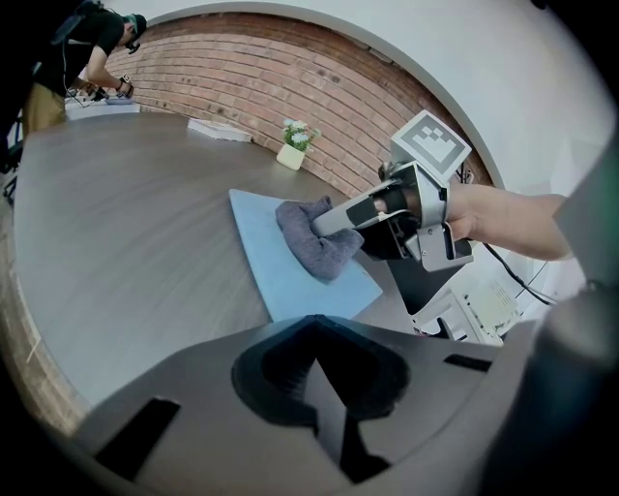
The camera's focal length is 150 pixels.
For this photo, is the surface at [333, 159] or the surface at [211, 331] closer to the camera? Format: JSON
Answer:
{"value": "surface at [211, 331]"}
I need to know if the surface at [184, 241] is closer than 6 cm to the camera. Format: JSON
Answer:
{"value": false}
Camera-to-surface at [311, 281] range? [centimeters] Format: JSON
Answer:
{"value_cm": 14.7}
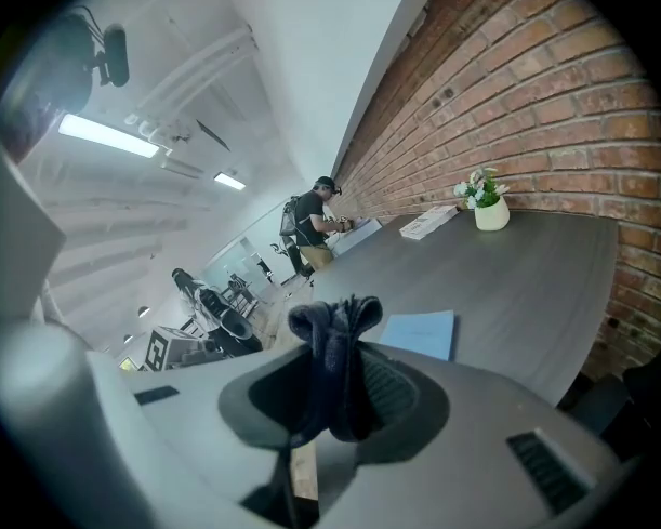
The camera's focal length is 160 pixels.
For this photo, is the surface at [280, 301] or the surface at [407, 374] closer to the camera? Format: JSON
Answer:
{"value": "surface at [407, 374]"}
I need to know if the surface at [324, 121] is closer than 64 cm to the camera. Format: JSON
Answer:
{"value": false}
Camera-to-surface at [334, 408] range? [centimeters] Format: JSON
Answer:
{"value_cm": 8.5}
